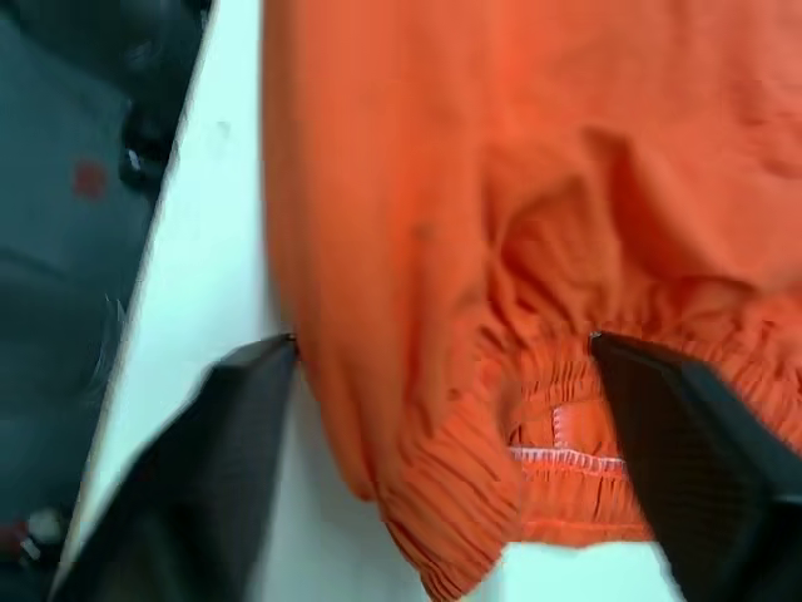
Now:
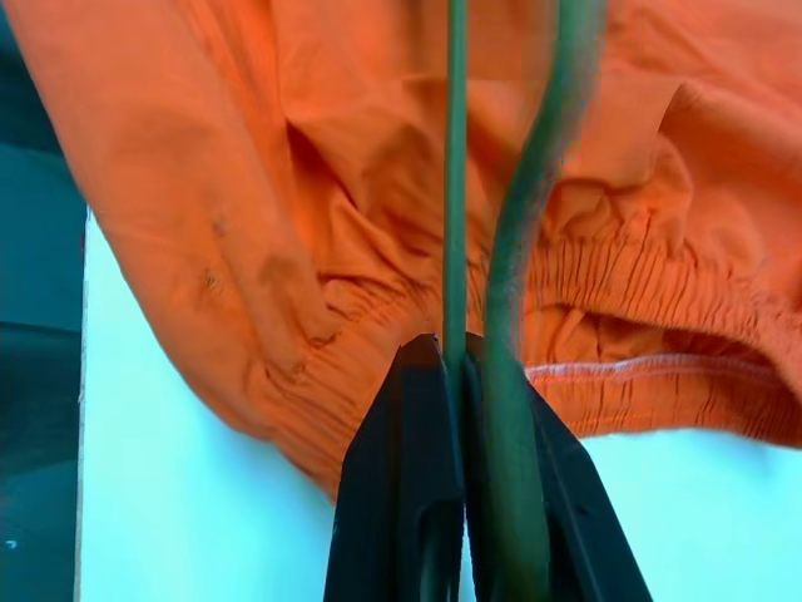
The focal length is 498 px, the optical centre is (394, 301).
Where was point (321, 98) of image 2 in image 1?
[519, 168]
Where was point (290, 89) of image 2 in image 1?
[489, 150]
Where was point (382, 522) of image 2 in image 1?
on the gripper
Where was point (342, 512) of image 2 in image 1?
on the gripper
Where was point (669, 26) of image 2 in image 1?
out of view
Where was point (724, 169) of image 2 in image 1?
out of view
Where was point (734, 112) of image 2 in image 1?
out of view
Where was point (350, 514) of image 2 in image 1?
on the gripper
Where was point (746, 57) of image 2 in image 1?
out of view
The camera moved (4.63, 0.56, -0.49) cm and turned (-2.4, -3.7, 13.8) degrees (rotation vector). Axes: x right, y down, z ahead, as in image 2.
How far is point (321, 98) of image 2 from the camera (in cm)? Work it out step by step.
Match in image 1: (519, 168)
Lens distortion: small
Without the rotation = (519, 168) rotated by (2.4, 3.7, -13.8) degrees = (516, 112)
Disparity in x = 516 - 321 = 195 px
Pixels from centre = 516 - 394 = 122 px
Depth = (focal length × move right - pixels from centre × move ahead) / disparity = (498 × 4.63 - 122 × (-0.49)) / 195 = (2305.74 - (-59.78)) / 195 = 2365.52 / 195 = 12.1 cm
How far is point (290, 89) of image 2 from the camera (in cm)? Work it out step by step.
Match in image 1: (489, 150)
Lens distortion: small
Without the rotation = (489, 150) rotated by (2.4, 3.7, -13.8) degrees = (481, 102)
Disparity in x = 481 - 290 = 191 px
Pixels from centre = 481 - 394 = 87 px
Depth = (focal length × move right - pixels from centre × move ahead) / disparity = (498 × 4.63 - 87 × (-0.49)) / 191 = (2305.74 - (-42.63)) / 191 = 2348.37 / 191 = 12.3 cm
